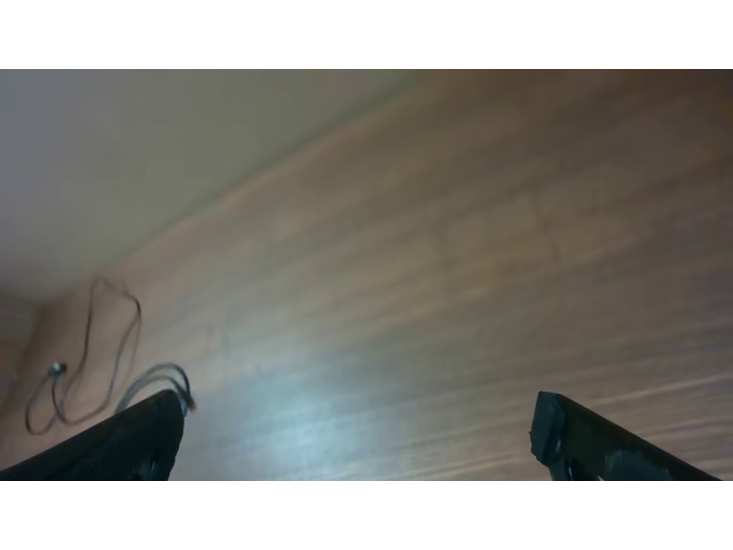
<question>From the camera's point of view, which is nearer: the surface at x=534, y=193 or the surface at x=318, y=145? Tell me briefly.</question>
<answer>The closer one is the surface at x=534, y=193.</answer>
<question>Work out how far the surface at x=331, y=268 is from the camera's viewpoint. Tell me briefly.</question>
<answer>Roughly 49.6 cm from the viewpoint.</answer>
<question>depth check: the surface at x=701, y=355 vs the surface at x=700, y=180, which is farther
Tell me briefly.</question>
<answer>That would be the surface at x=700, y=180.</answer>
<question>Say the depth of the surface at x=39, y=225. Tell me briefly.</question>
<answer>Its depth is about 72.7 cm.</answer>
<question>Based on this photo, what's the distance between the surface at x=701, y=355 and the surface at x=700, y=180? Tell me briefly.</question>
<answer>Roughly 15.9 cm in a straight line.</answer>
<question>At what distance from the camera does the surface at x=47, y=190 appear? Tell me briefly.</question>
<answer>The camera is 66.6 cm from the surface at x=47, y=190.</answer>
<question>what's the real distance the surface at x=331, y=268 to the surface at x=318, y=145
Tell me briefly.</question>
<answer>Just about 26.1 cm.</answer>
